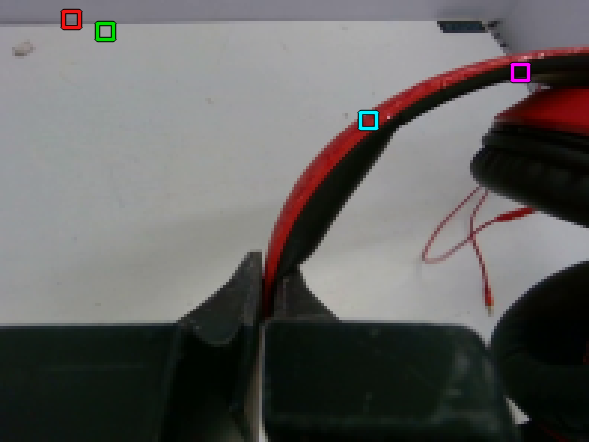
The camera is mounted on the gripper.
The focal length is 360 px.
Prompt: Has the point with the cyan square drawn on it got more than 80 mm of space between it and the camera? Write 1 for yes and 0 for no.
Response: 1

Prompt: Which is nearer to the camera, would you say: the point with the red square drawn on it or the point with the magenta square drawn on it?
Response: The point with the magenta square drawn on it

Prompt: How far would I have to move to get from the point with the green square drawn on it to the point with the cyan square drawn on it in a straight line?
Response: 585 mm

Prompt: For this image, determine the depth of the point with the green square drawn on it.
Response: 541 mm

